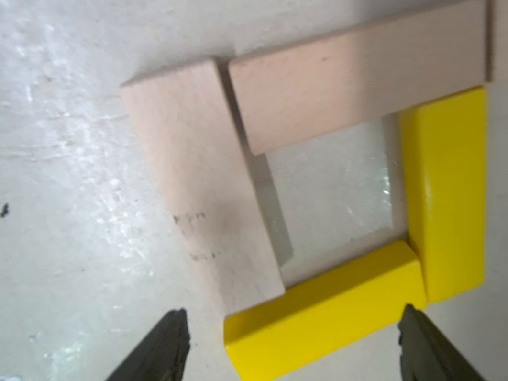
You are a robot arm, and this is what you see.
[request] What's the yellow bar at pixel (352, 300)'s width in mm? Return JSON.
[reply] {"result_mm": 33}
